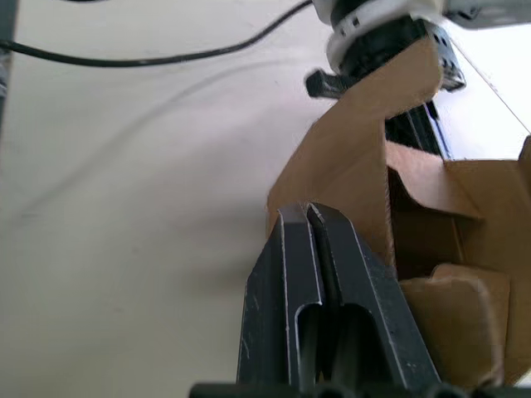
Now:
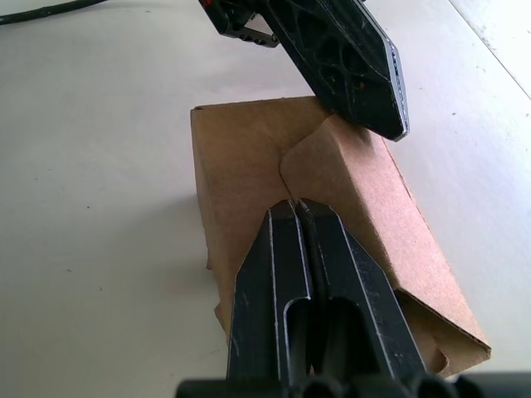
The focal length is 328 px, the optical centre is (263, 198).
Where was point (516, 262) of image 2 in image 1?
hidden
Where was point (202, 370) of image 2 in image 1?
out of view
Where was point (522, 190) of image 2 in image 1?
hidden
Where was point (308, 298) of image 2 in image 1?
on the gripper
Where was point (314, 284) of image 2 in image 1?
on the gripper
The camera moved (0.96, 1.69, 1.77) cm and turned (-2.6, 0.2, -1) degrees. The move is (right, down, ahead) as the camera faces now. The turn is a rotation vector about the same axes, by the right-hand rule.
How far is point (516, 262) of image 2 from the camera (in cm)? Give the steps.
Match in image 1: hidden, so can't triangulate
Estimated depth ≈ 17.7 cm
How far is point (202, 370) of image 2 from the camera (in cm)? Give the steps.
Match in image 1: out of view, so can't triangulate
Estimated depth ≈ 13.3 cm
